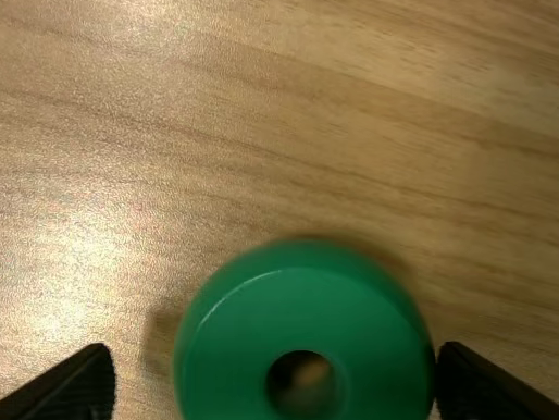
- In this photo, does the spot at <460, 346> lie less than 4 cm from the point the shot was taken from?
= Nope.
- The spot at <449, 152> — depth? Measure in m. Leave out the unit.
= 0.102
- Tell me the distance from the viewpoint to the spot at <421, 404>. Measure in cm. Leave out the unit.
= 8.6
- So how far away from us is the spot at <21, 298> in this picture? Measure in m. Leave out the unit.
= 0.107
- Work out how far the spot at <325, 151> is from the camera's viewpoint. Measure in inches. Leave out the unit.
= 4.1
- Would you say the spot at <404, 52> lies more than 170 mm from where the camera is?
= Nope.
